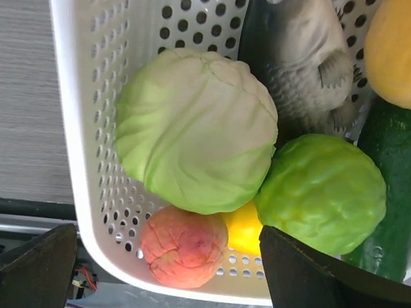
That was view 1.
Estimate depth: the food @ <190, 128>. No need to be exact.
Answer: around 152 mm
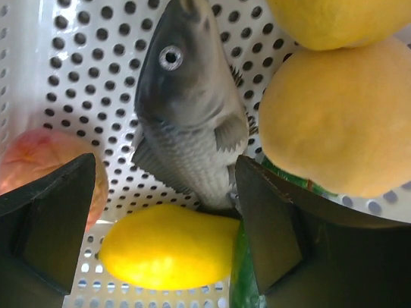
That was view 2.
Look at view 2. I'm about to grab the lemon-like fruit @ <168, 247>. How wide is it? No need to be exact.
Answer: around 63 mm
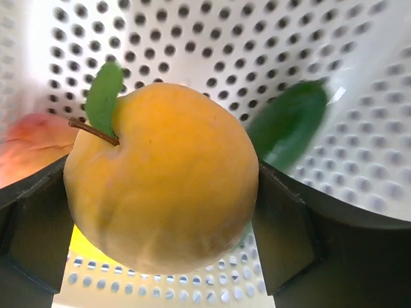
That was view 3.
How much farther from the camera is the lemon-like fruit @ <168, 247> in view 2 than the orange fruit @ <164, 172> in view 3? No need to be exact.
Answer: 120 mm
